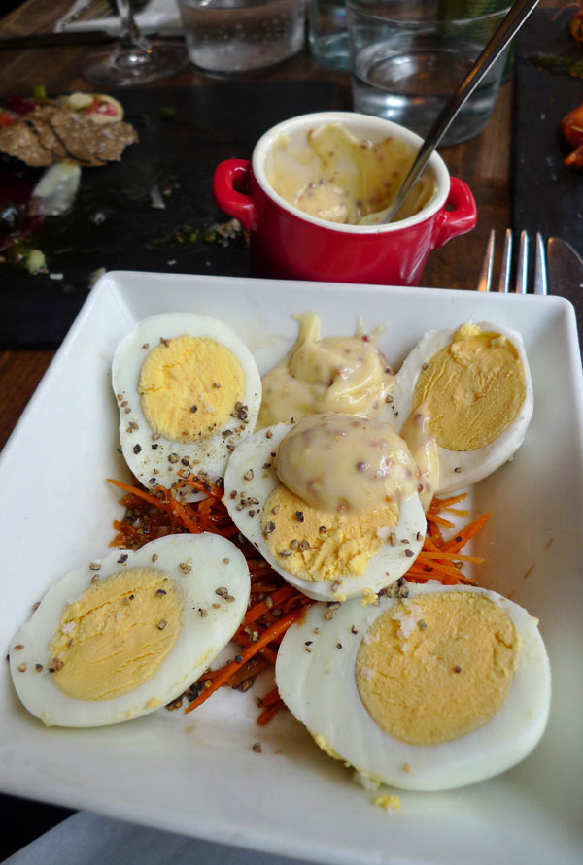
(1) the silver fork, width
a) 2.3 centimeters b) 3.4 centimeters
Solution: a)
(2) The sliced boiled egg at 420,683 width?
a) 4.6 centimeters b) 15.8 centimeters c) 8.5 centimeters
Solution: a)
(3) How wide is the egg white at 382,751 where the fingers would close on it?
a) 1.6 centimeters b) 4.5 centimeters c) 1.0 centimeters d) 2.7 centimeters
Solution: b)
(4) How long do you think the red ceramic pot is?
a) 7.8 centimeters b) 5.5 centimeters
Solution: a)
